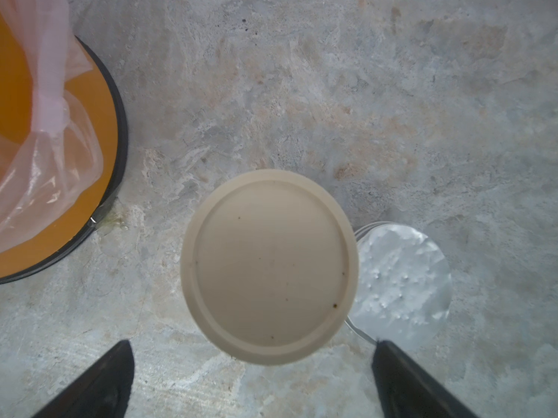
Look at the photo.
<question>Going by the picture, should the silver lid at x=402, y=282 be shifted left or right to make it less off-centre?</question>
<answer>left</answer>
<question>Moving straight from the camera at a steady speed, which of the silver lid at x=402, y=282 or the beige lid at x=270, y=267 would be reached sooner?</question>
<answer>the beige lid</answer>
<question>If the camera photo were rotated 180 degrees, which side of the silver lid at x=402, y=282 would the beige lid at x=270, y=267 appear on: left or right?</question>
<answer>right</answer>
